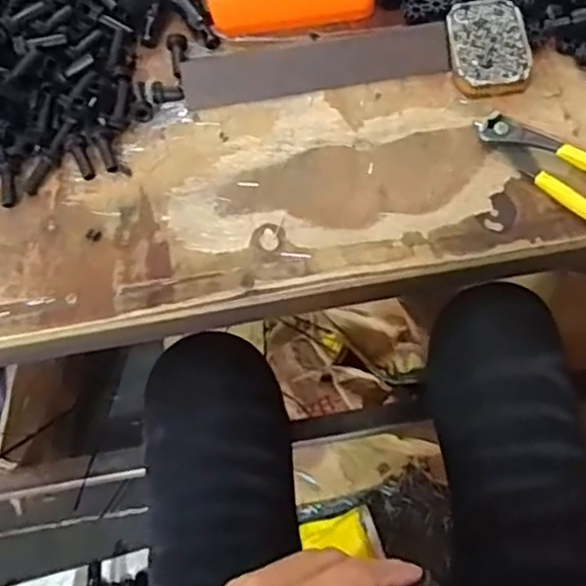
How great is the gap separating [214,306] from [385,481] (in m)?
0.735

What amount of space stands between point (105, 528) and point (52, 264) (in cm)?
73.8

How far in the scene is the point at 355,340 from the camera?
117.6 cm

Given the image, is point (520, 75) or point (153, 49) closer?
point (520, 75)

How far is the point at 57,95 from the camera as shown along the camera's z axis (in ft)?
1.808

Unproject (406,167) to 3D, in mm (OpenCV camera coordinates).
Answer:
(89, -98, 512)

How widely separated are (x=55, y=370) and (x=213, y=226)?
2.476 feet

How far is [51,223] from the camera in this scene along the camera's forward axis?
0.536 meters

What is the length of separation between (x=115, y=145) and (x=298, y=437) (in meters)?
0.543

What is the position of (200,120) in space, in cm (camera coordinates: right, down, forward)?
(-7.4, -14.4, 55.4)

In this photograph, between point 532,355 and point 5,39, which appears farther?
point 5,39

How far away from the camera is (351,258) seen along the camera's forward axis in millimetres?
486

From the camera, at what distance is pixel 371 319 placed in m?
1.149

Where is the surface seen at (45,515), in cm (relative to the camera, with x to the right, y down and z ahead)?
(-39.0, 34.9, 117.7)

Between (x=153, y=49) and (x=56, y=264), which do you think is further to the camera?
(x=153, y=49)

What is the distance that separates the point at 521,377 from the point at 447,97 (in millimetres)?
226

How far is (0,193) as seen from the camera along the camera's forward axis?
0.546m

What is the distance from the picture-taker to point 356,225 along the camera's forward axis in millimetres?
498

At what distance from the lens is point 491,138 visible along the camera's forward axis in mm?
498

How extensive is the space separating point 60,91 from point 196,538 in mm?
358

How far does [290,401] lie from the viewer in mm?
1207
